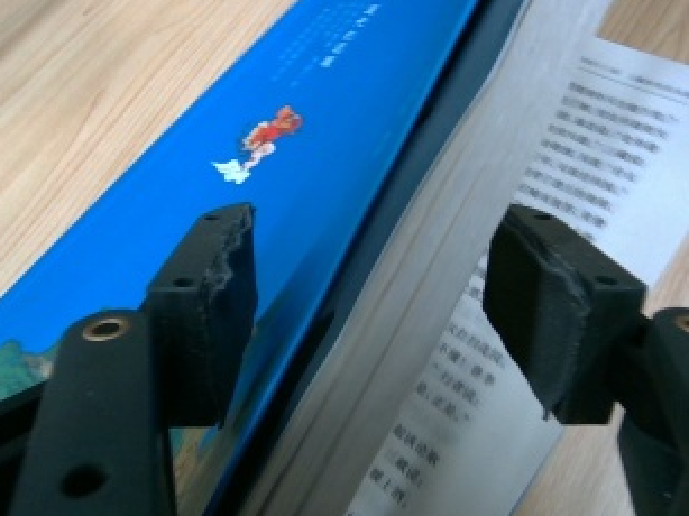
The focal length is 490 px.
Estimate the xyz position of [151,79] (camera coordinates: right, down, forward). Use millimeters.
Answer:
(-100, -92, 248)

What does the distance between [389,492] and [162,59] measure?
0.232m

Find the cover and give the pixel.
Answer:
(313,120)

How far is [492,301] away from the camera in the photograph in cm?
10.8

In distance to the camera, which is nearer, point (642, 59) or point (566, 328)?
point (566, 328)

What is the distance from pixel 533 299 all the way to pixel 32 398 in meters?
0.084

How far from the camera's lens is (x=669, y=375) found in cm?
6.4

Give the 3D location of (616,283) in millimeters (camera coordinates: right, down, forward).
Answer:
(42, 4, 75)

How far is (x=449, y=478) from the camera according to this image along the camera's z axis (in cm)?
14.3

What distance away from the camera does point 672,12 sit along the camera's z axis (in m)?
0.198

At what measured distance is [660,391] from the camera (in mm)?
66

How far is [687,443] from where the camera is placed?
0.189 ft

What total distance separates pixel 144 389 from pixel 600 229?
6.12 inches

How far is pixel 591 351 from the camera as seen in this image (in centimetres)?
7.7

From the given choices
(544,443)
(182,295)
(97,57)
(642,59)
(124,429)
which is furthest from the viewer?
(97,57)

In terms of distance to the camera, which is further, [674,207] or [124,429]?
[674,207]

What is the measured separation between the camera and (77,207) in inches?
8.71

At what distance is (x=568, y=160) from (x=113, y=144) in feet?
0.666
